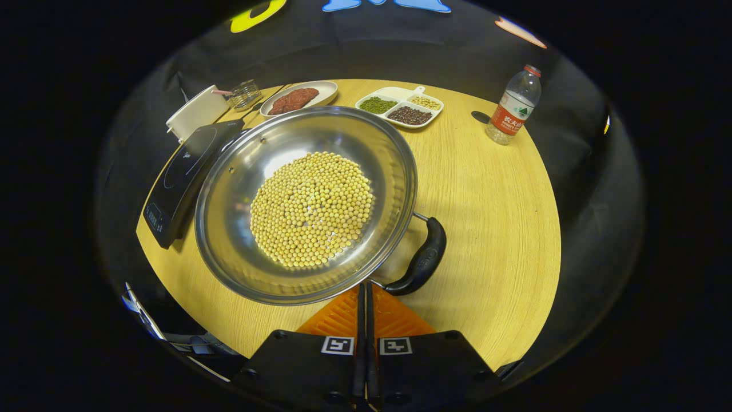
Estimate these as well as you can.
**Question:** Quick one: the point at (x=327, y=143) or the point at (x=478, y=112), which is farther out from the camera?
**Answer:** The point at (x=478, y=112).

**Question:** By what amount is the point at (x=493, y=106) deeper than the point at (x=450, y=177)? Round it.
**Answer:** Approximately 11 centimetres.

**Question:** How far is the point at (x=448, y=325) beyond the point at (x=351, y=340) as seen from the camera? Round it.
**Answer:** Approximately 9 centimetres.

**Question:** Between the point at (x=478, y=112) and the point at (x=450, y=177), what's the distance? Round it.
**Answer:** Approximately 28 centimetres.

**Question:** How far does the camera sit from the point at (x=307, y=330)? Round it.
**Answer:** Approximately 8 centimetres.

**Question:** Please give distance of the point at (x=307, y=330) from the point at (x=448, y=325). Round it.
**Answer:** Approximately 17 centimetres.

